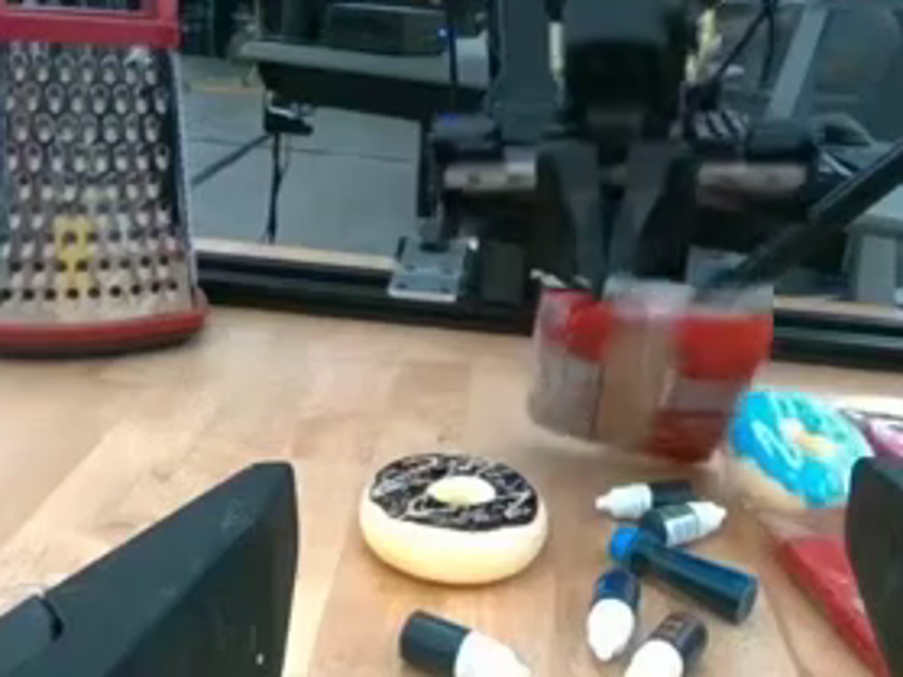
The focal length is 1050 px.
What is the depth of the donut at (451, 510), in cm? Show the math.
Physical span ≈ 7.9 cm
Edge pixels: (360, 519), (545, 519)
Span in pixels = 545 - 360 = 185 px
Depth = focal length × physical span / span in pixels = 1050 × 7.9 / 185 = 44.8 cm
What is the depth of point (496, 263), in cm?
76.8
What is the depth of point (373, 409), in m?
0.617
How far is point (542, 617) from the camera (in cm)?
43.0
